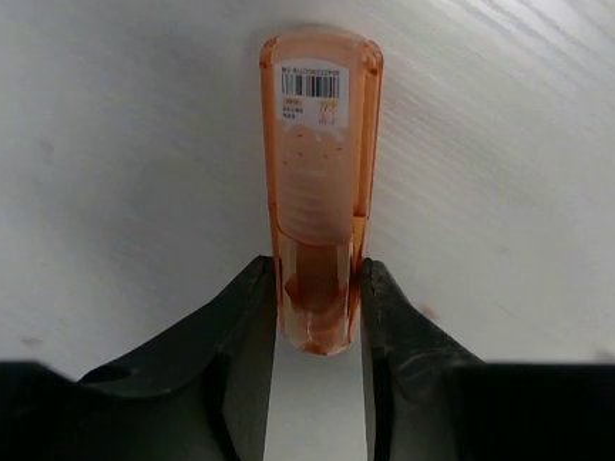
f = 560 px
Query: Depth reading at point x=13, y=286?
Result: 169 millimetres or so.
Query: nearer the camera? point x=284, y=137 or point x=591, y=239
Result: point x=284, y=137
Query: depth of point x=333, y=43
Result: Somewhere near 115 millimetres.
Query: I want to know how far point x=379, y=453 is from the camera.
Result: 79 millimetres or so.
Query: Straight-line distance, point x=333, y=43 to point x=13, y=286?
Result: Looks like 120 millimetres.
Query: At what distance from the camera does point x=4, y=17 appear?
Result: Somewhere near 135 millimetres.
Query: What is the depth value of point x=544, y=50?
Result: Depth: 137 millimetres.
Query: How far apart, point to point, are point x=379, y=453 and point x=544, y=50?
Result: About 109 millimetres.
